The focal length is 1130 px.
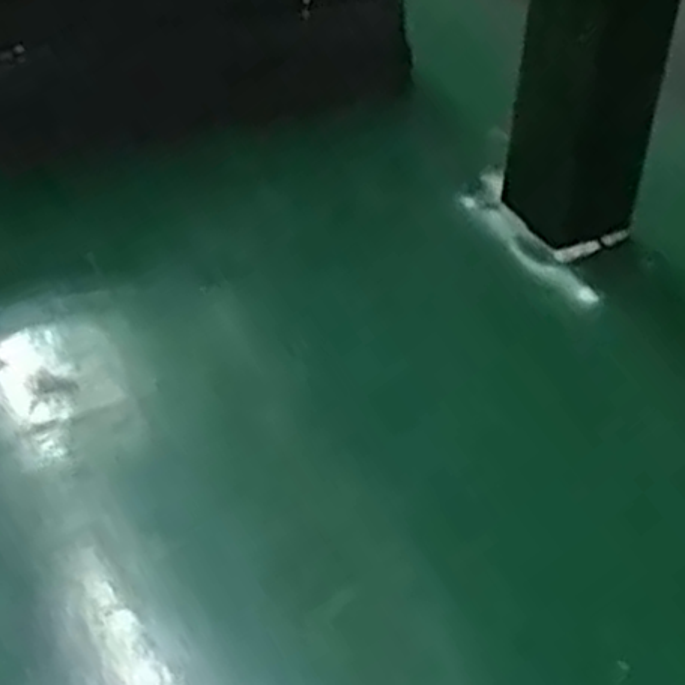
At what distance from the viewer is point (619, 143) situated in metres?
0.464

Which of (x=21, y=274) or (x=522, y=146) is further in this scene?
(x=21, y=274)

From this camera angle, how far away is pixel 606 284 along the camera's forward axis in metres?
0.469

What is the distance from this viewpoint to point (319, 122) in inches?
24.64

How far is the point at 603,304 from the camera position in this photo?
18.34 inches

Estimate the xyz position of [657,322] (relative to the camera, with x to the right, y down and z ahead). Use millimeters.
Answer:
(130, -9, 469)

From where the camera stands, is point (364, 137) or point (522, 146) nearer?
point (522, 146)

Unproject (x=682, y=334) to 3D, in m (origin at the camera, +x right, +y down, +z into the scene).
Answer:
(0.142, -0.004, 0.474)

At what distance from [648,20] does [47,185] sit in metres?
0.317

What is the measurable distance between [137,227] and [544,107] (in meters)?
0.261

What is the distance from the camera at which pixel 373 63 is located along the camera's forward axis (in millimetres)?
608

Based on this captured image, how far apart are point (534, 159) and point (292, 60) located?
17.5 centimetres

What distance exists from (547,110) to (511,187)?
40 mm

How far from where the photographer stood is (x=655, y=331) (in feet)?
1.543

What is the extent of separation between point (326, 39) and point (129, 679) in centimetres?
38.1

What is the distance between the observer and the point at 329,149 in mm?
650

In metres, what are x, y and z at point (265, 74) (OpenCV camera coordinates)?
(-0.042, -0.147, 0.614)

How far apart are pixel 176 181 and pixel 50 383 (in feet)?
0.759

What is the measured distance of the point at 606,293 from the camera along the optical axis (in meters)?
0.467

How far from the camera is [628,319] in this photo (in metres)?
0.468
